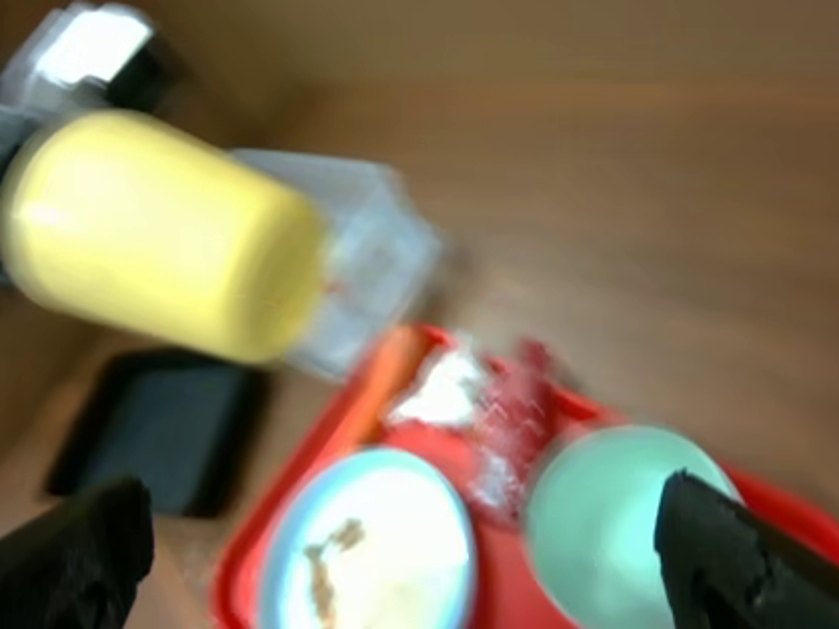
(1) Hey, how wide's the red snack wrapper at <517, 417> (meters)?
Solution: Something like 0.053 meters.
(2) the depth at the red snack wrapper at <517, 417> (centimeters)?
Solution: I'd say 46.3 centimeters.
